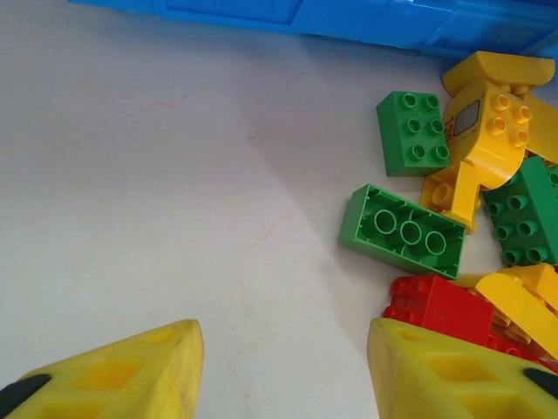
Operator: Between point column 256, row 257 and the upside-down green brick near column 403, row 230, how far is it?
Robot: 83 millimeters
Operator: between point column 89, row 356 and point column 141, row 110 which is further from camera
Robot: point column 141, row 110
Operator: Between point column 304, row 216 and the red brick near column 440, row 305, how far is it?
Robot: 82 millimeters
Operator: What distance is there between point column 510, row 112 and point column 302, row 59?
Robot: 127 millimeters
